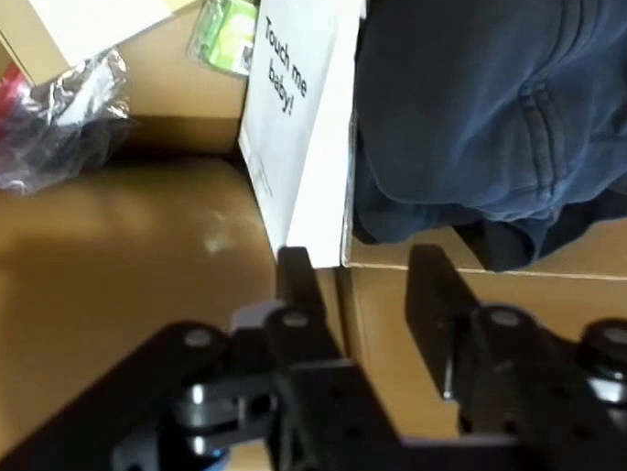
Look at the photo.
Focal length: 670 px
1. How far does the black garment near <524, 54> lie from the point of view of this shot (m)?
Looks like 0.472 m.
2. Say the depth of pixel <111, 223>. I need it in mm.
Depth: 711 mm.
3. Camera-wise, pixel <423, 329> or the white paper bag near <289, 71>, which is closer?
Pixel <423, 329>, by the look of it.
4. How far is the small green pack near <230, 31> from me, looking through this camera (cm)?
74.1 cm or so.
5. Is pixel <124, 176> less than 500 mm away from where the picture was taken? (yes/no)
no
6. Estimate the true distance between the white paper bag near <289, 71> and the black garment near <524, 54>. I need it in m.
That's roughly 0.234 m.
